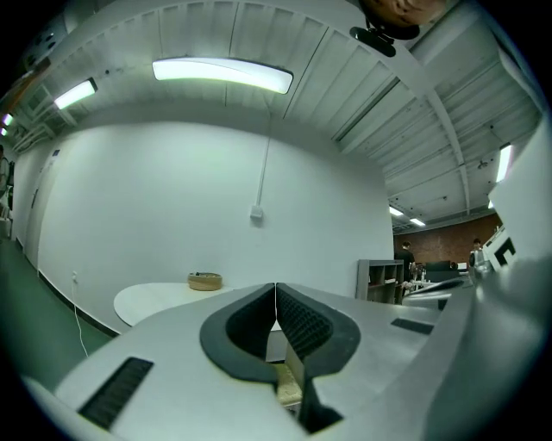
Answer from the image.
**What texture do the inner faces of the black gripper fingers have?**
A bumpy, grid-like texture

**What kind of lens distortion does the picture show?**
Fisheye, with dark corners

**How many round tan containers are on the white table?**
One

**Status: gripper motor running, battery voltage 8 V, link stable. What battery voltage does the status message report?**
The battery voltage is reported as 8 V.

**What distance is the wall box at <256, 214> from the camera at in cm? Leave out the unit.**
98.5

